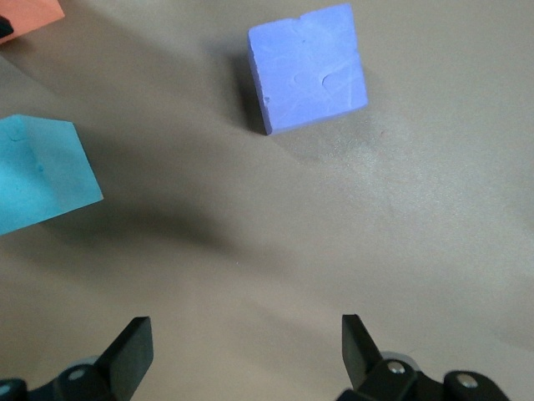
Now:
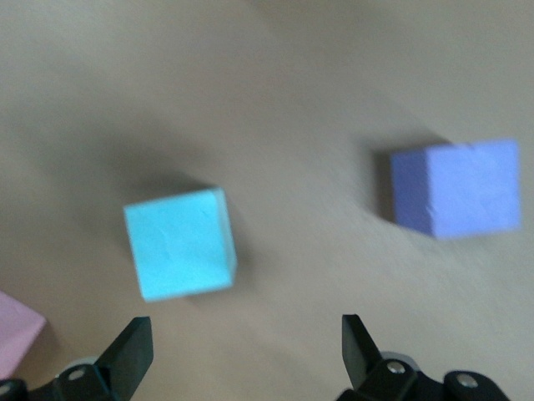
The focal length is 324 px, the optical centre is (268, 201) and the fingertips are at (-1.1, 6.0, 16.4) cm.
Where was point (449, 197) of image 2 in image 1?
[284, 83]
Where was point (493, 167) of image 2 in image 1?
[327, 39]
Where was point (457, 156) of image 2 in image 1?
[283, 32]
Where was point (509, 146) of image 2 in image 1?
[341, 12]
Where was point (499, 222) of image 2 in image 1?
[346, 104]
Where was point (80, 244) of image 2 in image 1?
out of view
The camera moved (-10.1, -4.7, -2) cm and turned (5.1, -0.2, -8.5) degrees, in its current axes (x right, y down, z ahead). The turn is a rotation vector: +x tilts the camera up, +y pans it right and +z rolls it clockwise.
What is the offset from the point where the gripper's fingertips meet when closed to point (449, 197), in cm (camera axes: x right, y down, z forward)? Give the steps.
Same point in image 1: (284, 83)
Lens distortion: small
With the camera's turn undone = (284, 83) rotated by (-5.1, 0.2, 8.5) degrees = (299, 118)
Parallax in x = 299 - 449 = -150 px
Pixels from centre = 299 - 268 = 31 px
Depth = (focal length · move right - pixels from centre · move ahead) / parallax = (324 · (-10.1) - 31 · (-2)) / (-150) = (-3272.4 - (-62)) / (-150) = -3210.4 / (-150) = 21.4 cm
Right of the camera = (x - centre x) · depth / focal length = (449 - 268) · 21.4 / 324 = 12.0 cm
Down from the camera = (y - centre y) · depth / focal length = (197 - 201) · 21.4 / 324 = -0.3 cm
From the fingertips = (right, down, depth) - fingertips = (12.0, -0.3, 21.4) - (-1.1, 6.0, 16.4) = (13.1, -6.3, 5.0) cm
Would closing now pinch that exact spot? no
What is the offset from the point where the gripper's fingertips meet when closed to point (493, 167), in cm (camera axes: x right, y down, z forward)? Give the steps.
Same point in image 1: (327, 39)
Lens distortion: small
With the camera's turn undone = (327, 39) rotated by (-5.1, 0.2, 8.5) degrees = (346, 83)
Parallax in x = 346 - 493 = -147 px
Pixels from centre = 346 - 268 = 78 px
Depth = (focal length · move right - pixels from centre · move ahead) / parallax = (324 · (-10.1) - 78 · (-2)) / (-147) = (-3272.4 - (-156)) / (-147) = -3116.4 / (-147) = 21.2 cm
Right of the camera ≈ 14.9 cm
Down from the camera ≈ -2.3 cm
From the fingertips = (right, down, depth) - fingertips = (14.9, -2.3, 21.2) - (-1.1, 6.0, 16.4) = (16.0, -8.3, 4.8) cm
Would closing now pinch that exact spot? no
